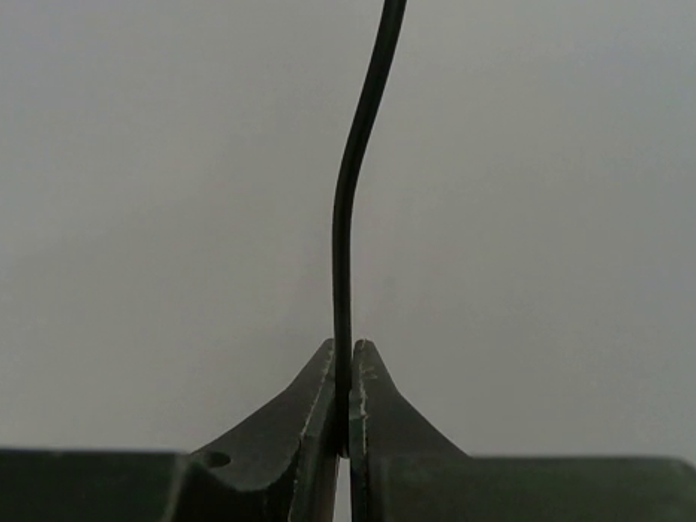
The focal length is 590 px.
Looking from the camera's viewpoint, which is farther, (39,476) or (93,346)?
(93,346)

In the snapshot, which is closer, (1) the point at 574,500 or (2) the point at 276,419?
(1) the point at 574,500

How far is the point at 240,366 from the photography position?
0.712 ft

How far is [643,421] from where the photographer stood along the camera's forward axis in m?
0.22

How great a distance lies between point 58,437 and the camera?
0.23 m

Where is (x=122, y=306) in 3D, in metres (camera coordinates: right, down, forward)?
(-0.082, 0.017, 0.216)

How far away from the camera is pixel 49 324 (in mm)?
218

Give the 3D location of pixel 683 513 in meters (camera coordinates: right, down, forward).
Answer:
(0.019, 0.014, 0.032)

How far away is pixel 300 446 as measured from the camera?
8.0 cm

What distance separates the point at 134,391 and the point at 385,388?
147 mm

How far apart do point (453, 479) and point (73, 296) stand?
21.2 centimetres

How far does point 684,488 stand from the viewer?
0.03m

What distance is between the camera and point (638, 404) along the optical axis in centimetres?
21.7

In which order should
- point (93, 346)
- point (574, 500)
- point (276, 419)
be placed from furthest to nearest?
point (93, 346) > point (276, 419) > point (574, 500)

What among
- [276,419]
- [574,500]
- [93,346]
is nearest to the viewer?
[574,500]

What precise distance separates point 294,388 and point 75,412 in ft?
0.51

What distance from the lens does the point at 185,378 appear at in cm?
21.9

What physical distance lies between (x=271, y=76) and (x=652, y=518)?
0.628 ft

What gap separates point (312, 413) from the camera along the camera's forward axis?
0.308ft

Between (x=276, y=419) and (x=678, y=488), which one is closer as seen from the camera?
(x=678, y=488)

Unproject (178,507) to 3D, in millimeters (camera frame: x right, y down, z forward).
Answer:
(-10, 14, 33)

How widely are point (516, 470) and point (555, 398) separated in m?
0.20
